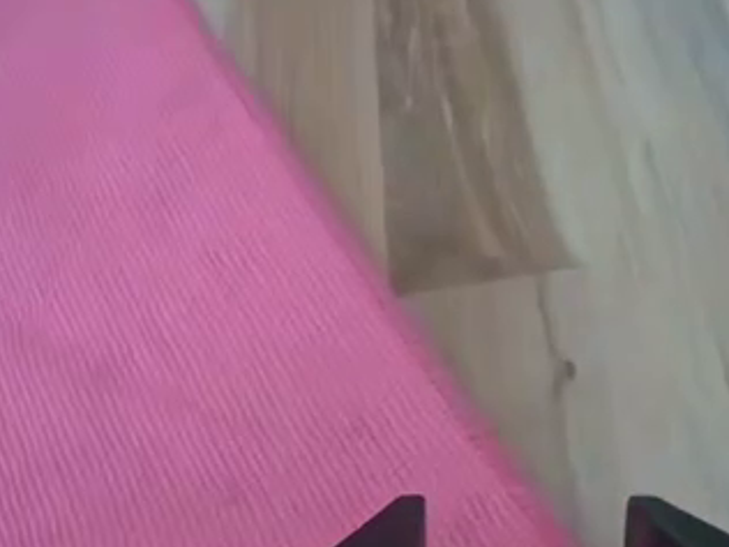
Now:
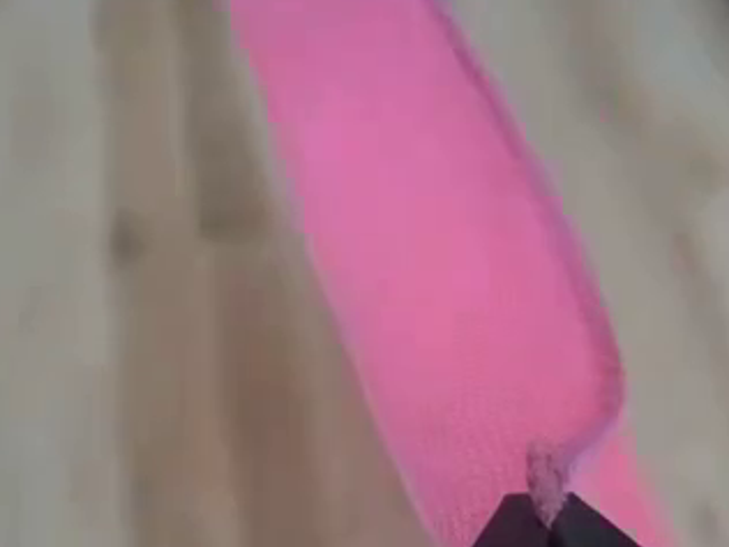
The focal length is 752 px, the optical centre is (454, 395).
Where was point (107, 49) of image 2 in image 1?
out of view
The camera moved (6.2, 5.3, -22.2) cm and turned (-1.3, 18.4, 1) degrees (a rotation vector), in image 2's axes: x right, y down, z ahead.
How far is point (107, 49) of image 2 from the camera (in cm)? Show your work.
Match in image 1: out of view, so can't triangulate
Depth by eye ~ 41.4 cm
